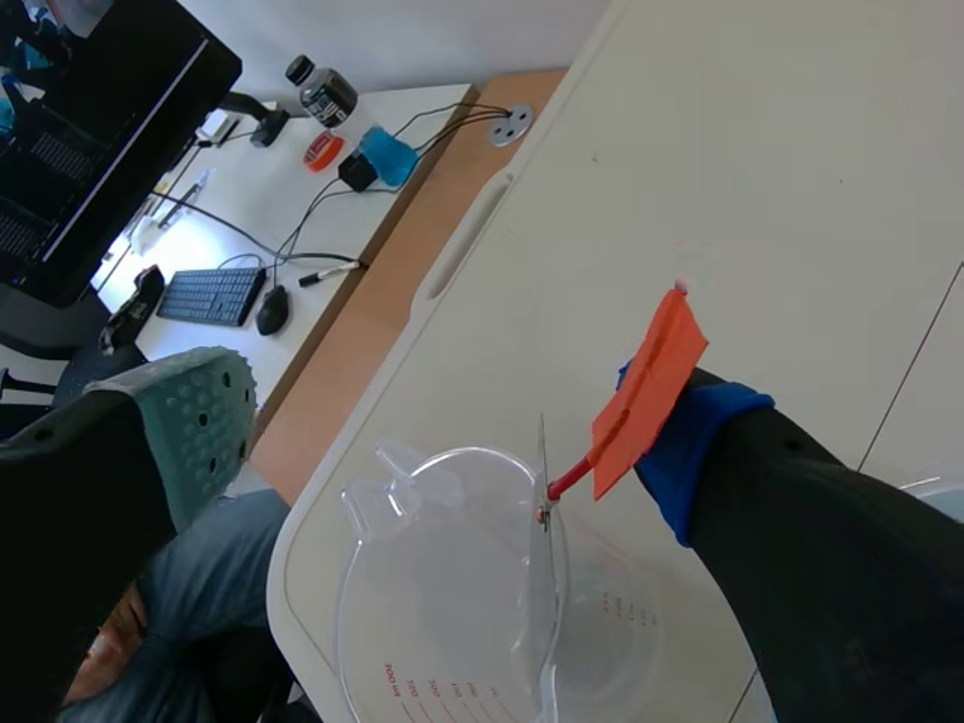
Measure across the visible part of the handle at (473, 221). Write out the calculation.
True span ≈ 12.8 cm
Opposite edges: (413, 318), (506, 170)
Span in pixels = √((506 - 413)² + (318 - 170)²) = 175 px
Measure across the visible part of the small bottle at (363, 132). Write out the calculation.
True span ≈ 22.1 cm
Opposite edges: (293, 62), (407, 176)
Span in pixels = √((407 - 293)² + (176 - 62)²) = 161 px
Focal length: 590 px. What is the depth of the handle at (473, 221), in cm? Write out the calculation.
Distance from the camera = focal length × true span / span in pixels = 590 × 12.8 / 175 = 43.2 cm
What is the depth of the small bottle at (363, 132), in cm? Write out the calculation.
Distance from the camera = focal length × true span / span in pixels = 590 × 22.1 / 161 = 81.0 cm
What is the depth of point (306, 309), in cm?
91.5
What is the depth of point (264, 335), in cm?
94.7
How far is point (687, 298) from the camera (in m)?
0.290
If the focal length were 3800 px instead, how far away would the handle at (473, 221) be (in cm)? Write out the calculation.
Distance from the camera = focal length × true span / span in pixels = 3800 × 12.8 / 175 = 277.9 cm
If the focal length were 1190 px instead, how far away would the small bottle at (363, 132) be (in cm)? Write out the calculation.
Distance from the camera = focal length × true span / span in pixels = 1190 × 22.1 / 161 = 163.3 cm
